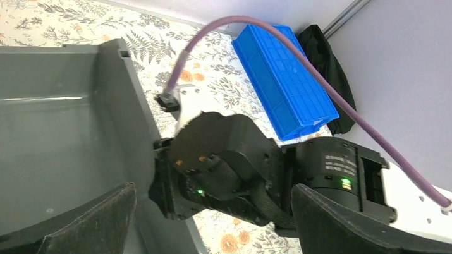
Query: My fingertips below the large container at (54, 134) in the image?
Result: yes
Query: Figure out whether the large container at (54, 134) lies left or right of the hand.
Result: left
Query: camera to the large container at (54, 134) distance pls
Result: 0.457 m
